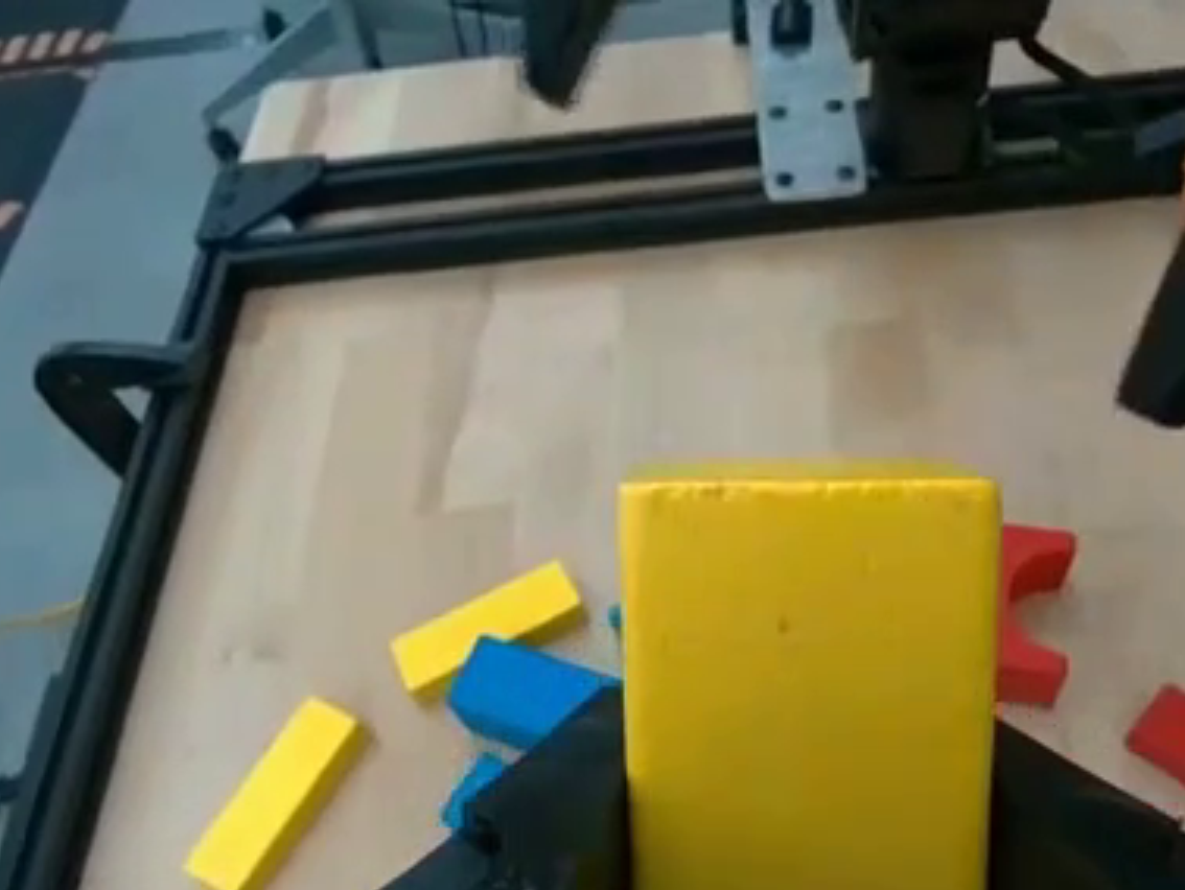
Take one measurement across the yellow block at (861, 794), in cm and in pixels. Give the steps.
Physical span ~ 2.9 cm
Edges: (631, 794), (989, 794)
Span in pixels = 989 - 631 = 358 px
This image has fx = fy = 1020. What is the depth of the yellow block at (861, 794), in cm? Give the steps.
Distance = focal length * physical span / span in pixels = 1020 * 2.9 / 358 = 8.3 cm
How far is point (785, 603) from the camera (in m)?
0.077
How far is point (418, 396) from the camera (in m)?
0.491
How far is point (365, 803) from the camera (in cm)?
38.7
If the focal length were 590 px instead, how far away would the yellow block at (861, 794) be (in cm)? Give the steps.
Distance = focal length * physical span / span in pixels = 590 * 2.9 / 358 = 4.8 cm
